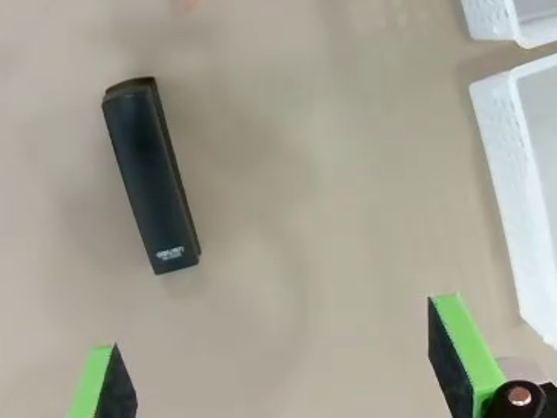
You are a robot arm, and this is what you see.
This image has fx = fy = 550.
**Question:** what is distance of the stapler located at (152, 178) to the camera
A rough figure will do.
**Answer:** 30 cm

**Question:** Please give distance of the stapler located at (152, 178) from the spot at (357, 46). A rough figure will do.
**Answer:** 17 cm

**Question:** camera to the spot at (357, 46) distance pls
A rough figure will do.
**Answer:** 37 cm

